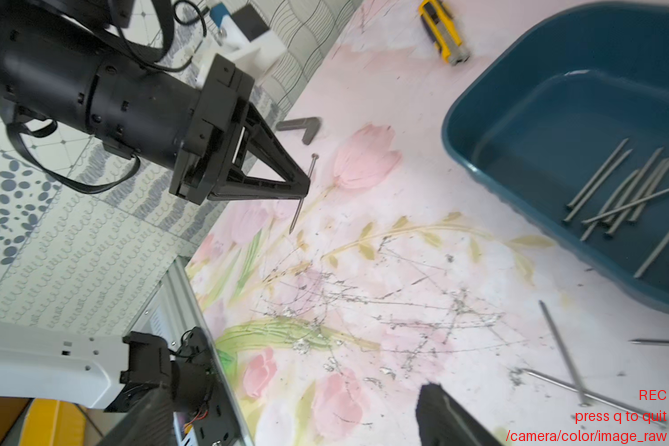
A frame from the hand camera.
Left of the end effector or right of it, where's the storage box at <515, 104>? right
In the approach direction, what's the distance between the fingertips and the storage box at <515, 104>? approx. 28.2 centimetres
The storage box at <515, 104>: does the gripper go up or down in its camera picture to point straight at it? up
